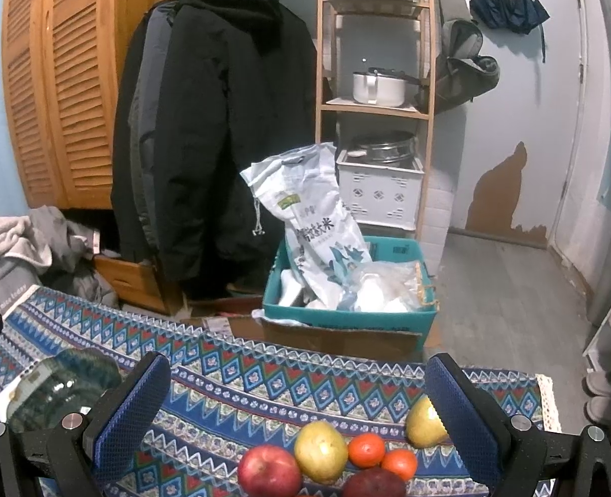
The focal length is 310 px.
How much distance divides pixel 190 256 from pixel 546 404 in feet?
2.58

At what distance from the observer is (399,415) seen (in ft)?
1.23

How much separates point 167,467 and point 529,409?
51.7 cm

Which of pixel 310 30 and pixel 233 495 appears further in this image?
pixel 310 30

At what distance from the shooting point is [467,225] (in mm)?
1567

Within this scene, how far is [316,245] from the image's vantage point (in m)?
0.63

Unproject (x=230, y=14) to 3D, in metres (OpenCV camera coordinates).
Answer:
(-0.170, -0.552, 0.562)

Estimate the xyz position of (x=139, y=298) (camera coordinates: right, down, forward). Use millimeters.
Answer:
(-610, 177, 1019)

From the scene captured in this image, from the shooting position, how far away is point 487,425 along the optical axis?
0.06 m

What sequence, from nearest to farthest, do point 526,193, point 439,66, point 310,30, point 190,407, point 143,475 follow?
point 143,475, point 190,407, point 439,66, point 310,30, point 526,193

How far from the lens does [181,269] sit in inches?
28.17

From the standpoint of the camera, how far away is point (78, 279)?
2.959 ft

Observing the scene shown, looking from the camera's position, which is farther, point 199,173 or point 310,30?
point 310,30

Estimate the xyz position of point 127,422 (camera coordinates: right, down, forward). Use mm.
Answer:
(-52, 50, 69)

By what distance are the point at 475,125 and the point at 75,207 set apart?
5.819 ft

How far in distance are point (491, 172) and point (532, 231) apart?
1.520 feet

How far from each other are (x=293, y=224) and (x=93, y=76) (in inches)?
28.29

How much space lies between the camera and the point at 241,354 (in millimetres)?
452

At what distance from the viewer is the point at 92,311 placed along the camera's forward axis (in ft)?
1.74

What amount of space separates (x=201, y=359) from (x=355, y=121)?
34.23 inches

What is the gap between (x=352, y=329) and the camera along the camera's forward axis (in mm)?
592

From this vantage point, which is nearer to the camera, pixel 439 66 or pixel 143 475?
pixel 143 475

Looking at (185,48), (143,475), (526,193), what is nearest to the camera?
(143,475)
